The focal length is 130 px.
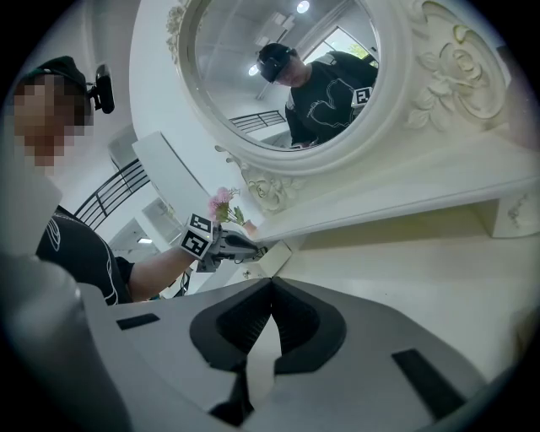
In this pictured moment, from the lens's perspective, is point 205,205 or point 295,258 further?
point 205,205

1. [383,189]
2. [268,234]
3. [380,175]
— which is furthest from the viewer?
[268,234]

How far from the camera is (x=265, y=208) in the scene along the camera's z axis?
47.4 cm

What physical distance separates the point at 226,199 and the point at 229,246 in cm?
18.9

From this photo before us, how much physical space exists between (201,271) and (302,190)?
35.7cm

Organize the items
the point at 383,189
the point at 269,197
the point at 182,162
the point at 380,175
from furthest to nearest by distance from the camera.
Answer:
the point at 182,162 > the point at 269,197 > the point at 380,175 > the point at 383,189

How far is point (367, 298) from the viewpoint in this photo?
0.13 metres

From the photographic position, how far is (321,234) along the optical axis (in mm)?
336

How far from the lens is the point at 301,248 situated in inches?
13.75

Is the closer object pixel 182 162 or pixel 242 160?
pixel 242 160

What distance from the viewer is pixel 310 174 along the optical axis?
0.868 feet

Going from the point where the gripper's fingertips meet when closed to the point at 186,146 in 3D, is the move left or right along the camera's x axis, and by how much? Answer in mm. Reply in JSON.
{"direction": "left", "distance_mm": 486}

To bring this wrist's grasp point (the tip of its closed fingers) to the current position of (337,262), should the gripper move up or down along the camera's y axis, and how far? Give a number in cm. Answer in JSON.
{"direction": "down", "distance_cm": 4.1}

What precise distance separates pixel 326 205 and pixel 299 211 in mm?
85

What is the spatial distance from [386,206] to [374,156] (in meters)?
0.11

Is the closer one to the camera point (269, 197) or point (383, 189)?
point (383, 189)

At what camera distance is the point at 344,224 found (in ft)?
0.56

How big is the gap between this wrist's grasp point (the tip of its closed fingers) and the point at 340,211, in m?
0.16

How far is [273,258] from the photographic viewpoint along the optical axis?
32.4 centimetres

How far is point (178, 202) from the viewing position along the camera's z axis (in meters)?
0.76

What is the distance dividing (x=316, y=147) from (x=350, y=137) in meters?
0.07

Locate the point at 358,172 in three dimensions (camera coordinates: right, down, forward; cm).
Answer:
(16.9, -8.1, 20.8)

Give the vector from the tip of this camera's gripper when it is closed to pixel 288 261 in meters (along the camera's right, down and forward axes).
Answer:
(0.059, 0.079, 0.237)

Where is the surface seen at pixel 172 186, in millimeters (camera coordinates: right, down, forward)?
(-676, -202, 751)

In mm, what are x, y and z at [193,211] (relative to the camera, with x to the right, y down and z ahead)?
(-522, -25, 799)

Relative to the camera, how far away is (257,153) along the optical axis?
317 millimetres

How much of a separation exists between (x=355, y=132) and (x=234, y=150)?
1.049ft
